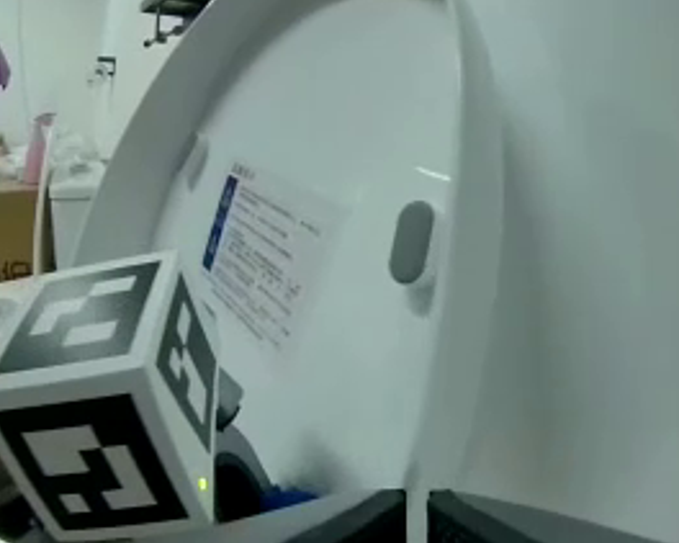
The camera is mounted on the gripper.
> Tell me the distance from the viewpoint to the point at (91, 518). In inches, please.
I'd say 5 in.
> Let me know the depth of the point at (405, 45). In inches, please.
Its depth is about 8 in.
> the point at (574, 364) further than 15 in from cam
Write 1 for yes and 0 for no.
0
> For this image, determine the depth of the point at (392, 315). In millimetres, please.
188 mm from the camera.
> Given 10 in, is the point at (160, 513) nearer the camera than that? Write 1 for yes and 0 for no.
1
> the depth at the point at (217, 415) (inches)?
Depth: 7 in.
